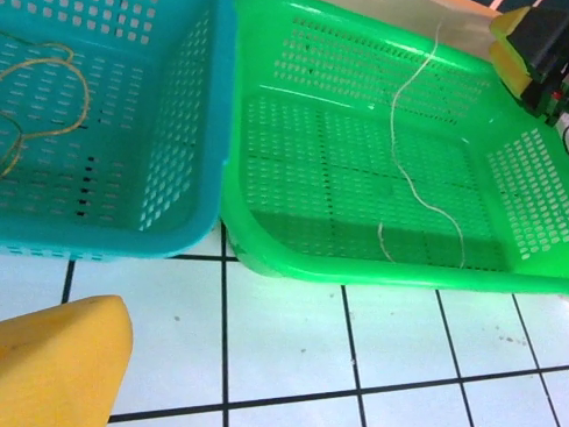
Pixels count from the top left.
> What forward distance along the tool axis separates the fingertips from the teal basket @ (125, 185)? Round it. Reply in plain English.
The fingertips would come level with the teal basket @ (125, 185) after a forward move of 22 cm.
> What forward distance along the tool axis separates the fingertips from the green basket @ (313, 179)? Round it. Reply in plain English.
The fingertips would come level with the green basket @ (313, 179) after a forward move of 30 cm.
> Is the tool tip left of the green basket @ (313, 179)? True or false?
false
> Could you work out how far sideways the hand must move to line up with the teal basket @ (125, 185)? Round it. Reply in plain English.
Lining my fingers up with the teal basket @ (125, 185) takes a sideways move of 17 cm to the left.
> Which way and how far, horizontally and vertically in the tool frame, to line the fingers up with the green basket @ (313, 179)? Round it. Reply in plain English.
To center the green basket @ (313, 179) on the tool axis, the gripper moves 4 cm to the left and 14 cm down.
